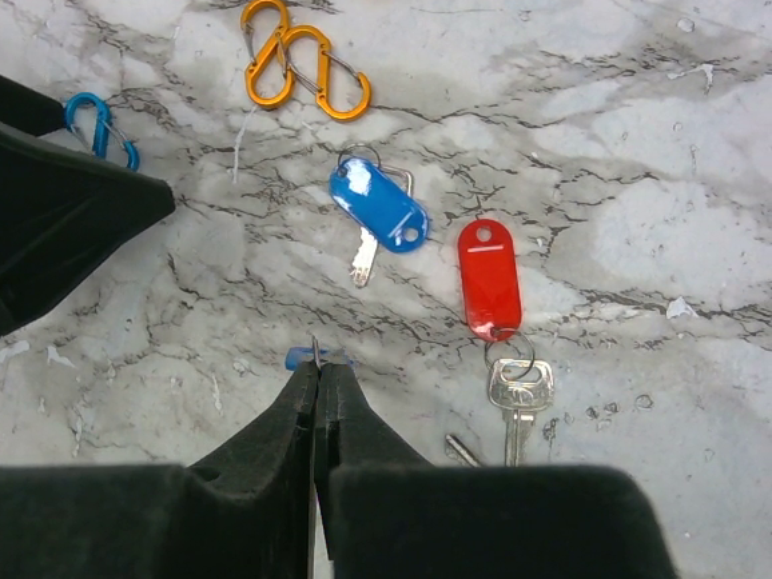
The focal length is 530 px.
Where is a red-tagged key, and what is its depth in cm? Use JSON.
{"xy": [485, 244], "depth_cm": 20.9}
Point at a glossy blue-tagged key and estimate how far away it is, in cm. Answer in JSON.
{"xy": [363, 191], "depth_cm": 21.9}
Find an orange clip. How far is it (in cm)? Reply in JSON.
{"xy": [301, 31], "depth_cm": 22.9}
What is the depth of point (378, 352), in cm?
22.1
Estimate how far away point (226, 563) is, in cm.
4.2
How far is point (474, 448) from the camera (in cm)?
21.1
